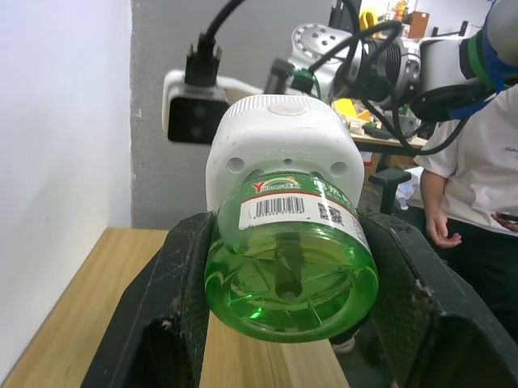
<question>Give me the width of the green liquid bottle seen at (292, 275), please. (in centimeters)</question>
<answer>That'd be about 3.7 centimeters.</answer>
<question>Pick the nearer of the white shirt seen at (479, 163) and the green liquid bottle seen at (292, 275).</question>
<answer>The green liquid bottle is closer to the camera.</answer>
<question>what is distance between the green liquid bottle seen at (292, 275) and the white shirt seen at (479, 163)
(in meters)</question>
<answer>Somewhere around 1.075 meters.</answer>
